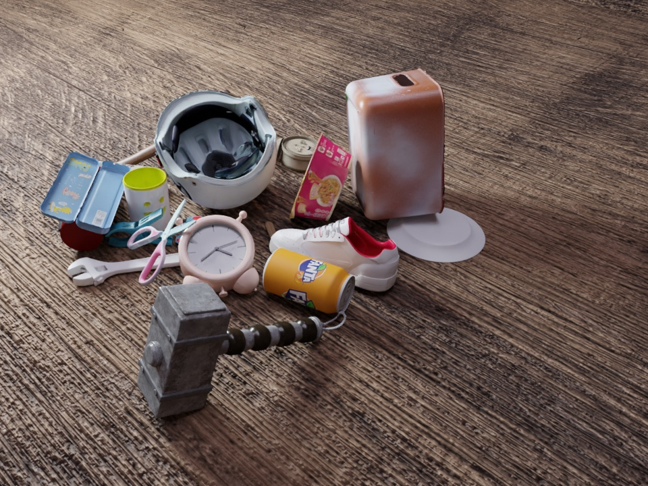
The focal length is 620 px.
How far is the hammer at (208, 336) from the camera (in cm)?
90.7
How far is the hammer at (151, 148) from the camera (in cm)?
138.6
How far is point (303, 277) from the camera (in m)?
0.996
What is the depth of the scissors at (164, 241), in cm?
109.3
